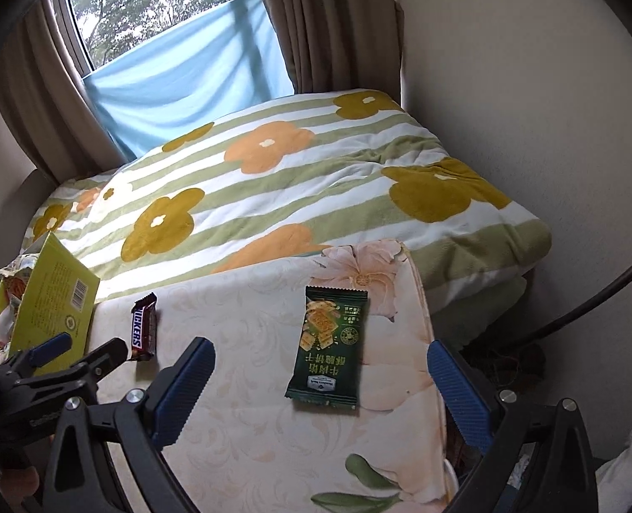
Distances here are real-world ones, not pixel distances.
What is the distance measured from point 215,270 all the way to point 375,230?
0.290m

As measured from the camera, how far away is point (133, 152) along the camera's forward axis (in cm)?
117.6

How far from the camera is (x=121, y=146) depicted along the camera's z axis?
1.110m

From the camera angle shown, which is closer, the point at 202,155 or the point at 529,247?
the point at 529,247

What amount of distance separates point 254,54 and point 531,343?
58.31 inches

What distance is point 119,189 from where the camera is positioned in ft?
2.646

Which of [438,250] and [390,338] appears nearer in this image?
[390,338]

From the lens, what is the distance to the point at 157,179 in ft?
2.578

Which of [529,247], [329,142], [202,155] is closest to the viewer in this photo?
[529,247]

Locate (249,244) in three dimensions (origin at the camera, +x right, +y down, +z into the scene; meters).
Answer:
(-0.127, -0.022, 0.480)

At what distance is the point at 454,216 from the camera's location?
0.389m

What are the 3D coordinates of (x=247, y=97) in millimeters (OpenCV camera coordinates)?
(-358, -833, 1127)

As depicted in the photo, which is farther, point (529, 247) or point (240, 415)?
point (529, 247)

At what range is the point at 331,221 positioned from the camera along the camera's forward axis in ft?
1.460

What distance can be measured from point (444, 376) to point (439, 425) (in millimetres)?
92

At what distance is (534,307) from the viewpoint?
47.2cm

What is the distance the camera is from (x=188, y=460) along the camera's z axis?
0.480ft

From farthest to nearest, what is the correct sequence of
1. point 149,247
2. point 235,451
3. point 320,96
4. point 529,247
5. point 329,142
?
1. point 320,96
2. point 329,142
3. point 149,247
4. point 529,247
5. point 235,451

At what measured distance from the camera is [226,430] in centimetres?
16.2

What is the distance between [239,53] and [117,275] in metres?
1.119

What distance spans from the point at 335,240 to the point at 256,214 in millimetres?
247

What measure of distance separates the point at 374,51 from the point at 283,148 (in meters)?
0.694

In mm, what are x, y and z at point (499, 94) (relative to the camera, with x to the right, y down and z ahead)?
(462, -421, 430)
